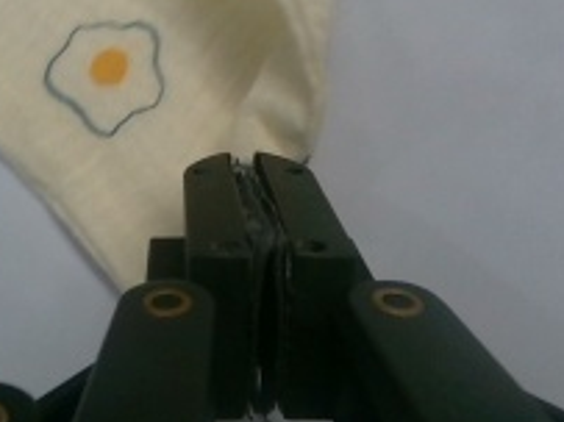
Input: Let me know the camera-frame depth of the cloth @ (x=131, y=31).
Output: 0.138m
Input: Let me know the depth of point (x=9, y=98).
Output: 0.127m
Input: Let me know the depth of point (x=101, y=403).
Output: 0.055m
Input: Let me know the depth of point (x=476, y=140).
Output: 0.138m
